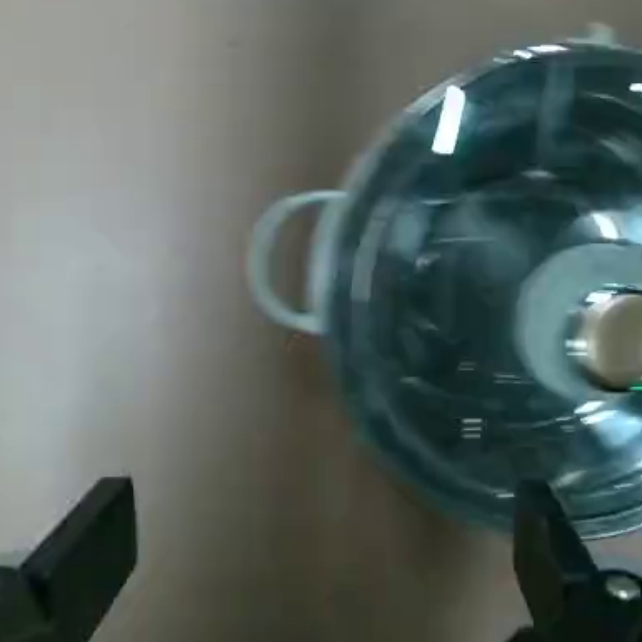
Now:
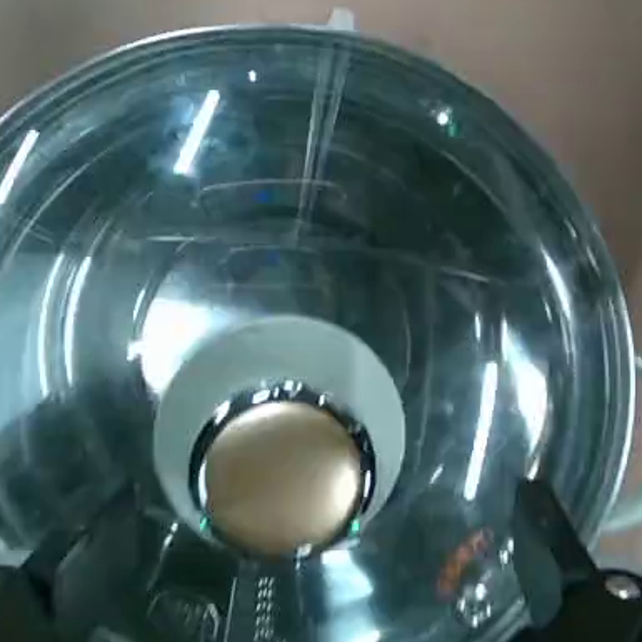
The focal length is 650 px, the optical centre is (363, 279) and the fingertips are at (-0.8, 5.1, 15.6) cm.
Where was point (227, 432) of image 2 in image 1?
[601, 316]
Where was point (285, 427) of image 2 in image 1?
[633, 306]
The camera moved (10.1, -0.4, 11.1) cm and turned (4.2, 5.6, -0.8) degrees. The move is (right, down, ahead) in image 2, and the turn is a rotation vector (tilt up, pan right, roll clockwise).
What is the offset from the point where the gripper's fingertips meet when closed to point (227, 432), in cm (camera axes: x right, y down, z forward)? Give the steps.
Same point in image 1: (601, 316)
Lens distortion: small
Without the rotation = (601, 316) rotated by (-4.2, -5.6, 0.8) degrees = (532, 365)
Disparity in x = 532 - 227 = 305 px
Pixels from centre = 532 - 363 = 169 px
Depth = (focal length * move right - pixels from centre * move ahead) / disparity = (650 * 10.1 - 169 * 11.1) / 305 = (6565 - 1875.9) / 305 = 4689.1 / 305 = 15.4 cm
Right of the camera = (x - centre x) * depth / focal length = (227 - 363) * 15.4 / 650 = -3.2 cm
Down from the camera = (y - centre y) * depth / focal length = (432 - 279) * 15.4 / 650 = 3.6 cm
From the fingertips = (right, down, depth) - fingertips = (-3.2, 3.6, 15.4) - (-0.8, 5.1, 15.6) = (-2.4, -1.5, -0.2) cm
Is that point where the fingertips would close? maybe
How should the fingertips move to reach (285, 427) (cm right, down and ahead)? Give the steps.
Same point in image 1: (633, 306)
Lens distortion: small
Without the rotation = (633, 306) rotated by (-4.2, -5.6, 0.8) degrees = (562, 355)
Disparity in x = 562 - 285 = 277 px
Pixels from centre = 562 - 363 = 199 px
Depth = (focal length * move right - pixels from centre * move ahead) / disparity = (650 * 10.1 - 199 * 11.1) / 277 = (6565 - 2208.9) / 277 = 4356.1 / 277 = 15.7 cm
Right of the camera = (x - centre x) * depth / focal length = (285 - 363) * 15.7 / 650 = -1.9 cm
Down from the camera = (y - centre y) * depth / focal length = (427 - 279) * 15.7 / 650 = 3.6 cm
From the fingertips = (right, down, depth) - fingertips = (-1.9, 3.6, 15.7) - (-0.8, 5.1, 15.6) = (-1.1, -1.5, 0.1) cm
Is that point where the fingertips would close? maybe
